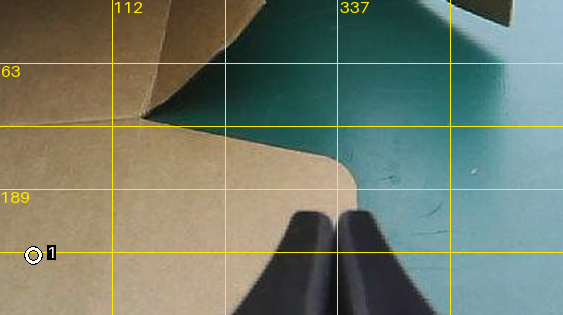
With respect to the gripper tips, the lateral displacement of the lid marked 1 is 11.4 centimeters left.
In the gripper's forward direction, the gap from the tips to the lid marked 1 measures 13.6 centimeters.
